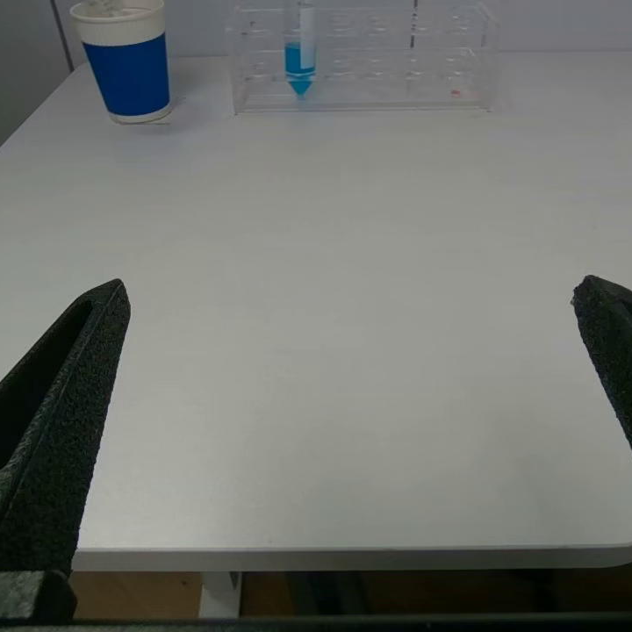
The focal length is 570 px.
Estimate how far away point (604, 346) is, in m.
0.11
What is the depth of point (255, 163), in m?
0.46
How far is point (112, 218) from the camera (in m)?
0.40
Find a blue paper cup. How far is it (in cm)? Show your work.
Location: (114, 55)
Edge pixels: (91, 63), (166, 57)
Apparent size = √((166 − 91)² + (63 − 57)²) = 75 px
True size ≈ 6.4 cm
Depth = focal length × true size ÷ apparent size = 570 × 6.4 ÷ 75 = 48.6 cm
